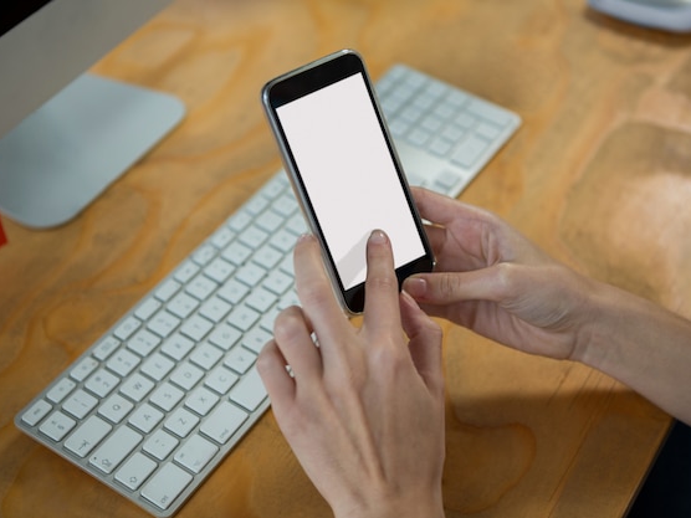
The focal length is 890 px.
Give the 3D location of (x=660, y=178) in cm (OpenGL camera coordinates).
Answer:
(30, 8, -86)

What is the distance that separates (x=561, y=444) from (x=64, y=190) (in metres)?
0.52

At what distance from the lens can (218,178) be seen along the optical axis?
2.89ft

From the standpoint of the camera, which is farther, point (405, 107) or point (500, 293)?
point (405, 107)

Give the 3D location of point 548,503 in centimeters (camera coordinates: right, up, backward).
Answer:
(14, -17, -63)

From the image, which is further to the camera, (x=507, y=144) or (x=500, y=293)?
(x=507, y=144)

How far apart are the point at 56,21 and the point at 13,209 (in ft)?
0.63

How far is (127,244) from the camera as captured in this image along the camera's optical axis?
0.83 meters

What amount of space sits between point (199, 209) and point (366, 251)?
0.87ft

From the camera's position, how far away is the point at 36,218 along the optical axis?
846 mm

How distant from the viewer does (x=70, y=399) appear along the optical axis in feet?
2.28

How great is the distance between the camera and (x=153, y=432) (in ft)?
2.19

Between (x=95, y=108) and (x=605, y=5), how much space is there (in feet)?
1.91

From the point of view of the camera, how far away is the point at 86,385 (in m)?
0.70

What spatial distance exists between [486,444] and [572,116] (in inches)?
15.9

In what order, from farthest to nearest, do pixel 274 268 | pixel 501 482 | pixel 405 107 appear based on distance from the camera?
pixel 405 107 > pixel 274 268 > pixel 501 482

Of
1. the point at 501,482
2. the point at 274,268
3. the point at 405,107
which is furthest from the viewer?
the point at 405,107

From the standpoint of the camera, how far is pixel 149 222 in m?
0.85

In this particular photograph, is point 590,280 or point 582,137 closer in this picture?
point 590,280

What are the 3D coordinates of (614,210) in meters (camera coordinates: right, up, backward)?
(0.25, 0.05, -0.83)

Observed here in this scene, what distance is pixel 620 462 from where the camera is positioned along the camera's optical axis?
0.66 metres

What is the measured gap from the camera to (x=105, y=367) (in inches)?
28.1

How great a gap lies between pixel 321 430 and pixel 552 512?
19cm
